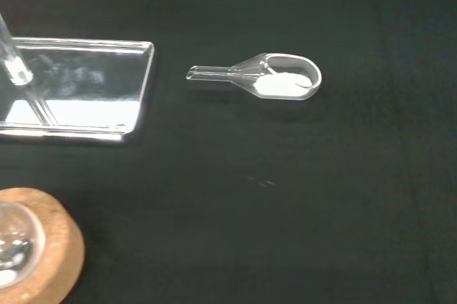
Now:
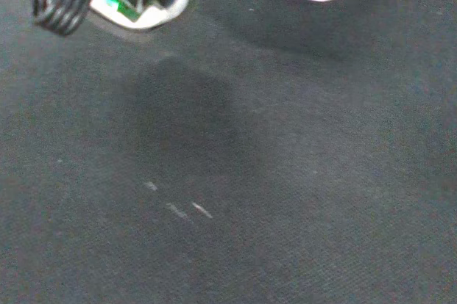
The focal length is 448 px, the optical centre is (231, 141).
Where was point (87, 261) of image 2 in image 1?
[237, 203]
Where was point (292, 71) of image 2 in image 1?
[297, 127]
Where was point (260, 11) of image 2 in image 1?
[280, 105]
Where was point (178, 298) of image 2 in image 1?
[272, 211]
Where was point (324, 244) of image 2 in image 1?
[319, 187]
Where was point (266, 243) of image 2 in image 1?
[299, 190]
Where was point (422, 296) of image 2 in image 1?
[357, 199]
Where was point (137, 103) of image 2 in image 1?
[240, 148]
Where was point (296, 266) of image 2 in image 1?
[311, 195]
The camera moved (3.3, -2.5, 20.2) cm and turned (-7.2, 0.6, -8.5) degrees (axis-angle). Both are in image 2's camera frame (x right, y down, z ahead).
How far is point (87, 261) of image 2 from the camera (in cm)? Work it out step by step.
Match in image 1: (237, 203)
Lens distortion: small
Without the rotation = (237, 203) rotated by (7.2, -0.6, 8.5) degrees = (227, 146)
Disparity in x = 227 - 87 = 140 px
Pixels from centre = 227 - 231 = -4 px
Depth = (focal length × move right - pixels from centre × move ahead) / disparity = (448 × 3.3 - (-4) × 20.2) / 140 = (1478.4 - (-80.8)) / 140 = 1559.2 / 140 = 11.1 cm
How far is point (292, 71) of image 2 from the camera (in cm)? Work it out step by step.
Match in image 1: (297, 127)
Lens distortion: small
Without the rotation = (297, 127) rotated by (7.2, -0.6, 8.5) degrees = (298, 80)
Disparity in y = 80 - 71 = 9 px, too small to triangulate
Depth by eye ≈ 13.6 cm
